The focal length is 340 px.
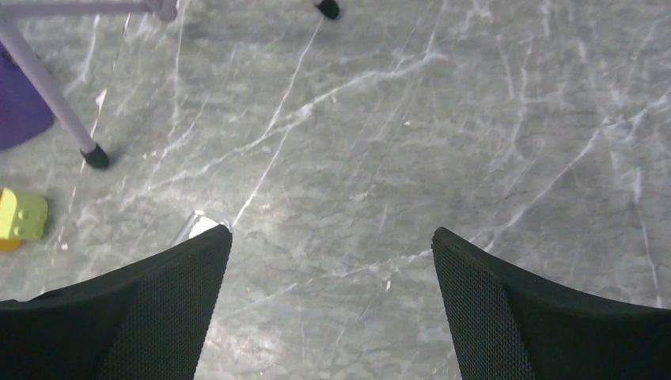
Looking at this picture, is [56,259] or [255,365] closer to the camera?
[255,365]

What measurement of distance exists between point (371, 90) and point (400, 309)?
0.688 feet

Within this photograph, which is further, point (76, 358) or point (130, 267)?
point (130, 267)

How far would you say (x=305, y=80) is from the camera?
1.162ft

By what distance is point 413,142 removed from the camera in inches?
12.97

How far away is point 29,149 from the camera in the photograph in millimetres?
376

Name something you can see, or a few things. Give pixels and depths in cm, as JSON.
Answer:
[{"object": "block", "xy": [20, 215], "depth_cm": 33.0}, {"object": "tripod leg", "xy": [55, 103], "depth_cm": 30.2}]

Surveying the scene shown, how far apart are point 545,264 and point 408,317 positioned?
5.03 inches

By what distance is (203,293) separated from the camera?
122mm

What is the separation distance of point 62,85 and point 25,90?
0.115ft

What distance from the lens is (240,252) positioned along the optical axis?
0.327m

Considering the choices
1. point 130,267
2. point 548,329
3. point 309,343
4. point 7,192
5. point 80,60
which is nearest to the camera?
point 548,329

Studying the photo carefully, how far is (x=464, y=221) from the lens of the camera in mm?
310

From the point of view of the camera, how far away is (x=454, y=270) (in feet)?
0.385

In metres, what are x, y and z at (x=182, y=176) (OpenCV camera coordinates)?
(-0.163, -0.013, 0.349)

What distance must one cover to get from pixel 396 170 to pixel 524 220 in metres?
0.122

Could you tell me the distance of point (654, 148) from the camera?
0.304m

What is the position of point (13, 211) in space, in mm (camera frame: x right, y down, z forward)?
(-316, 22, 327)
